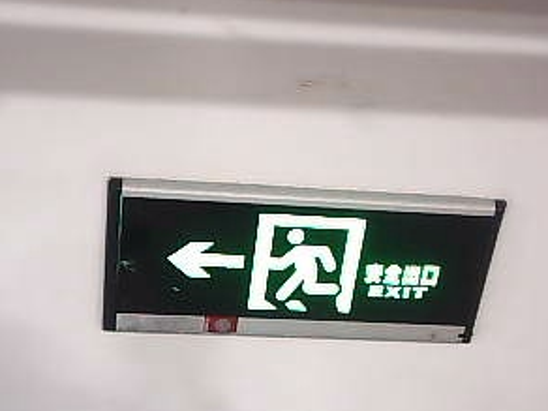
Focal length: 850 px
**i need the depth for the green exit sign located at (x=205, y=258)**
The depth is 79.9 cm.

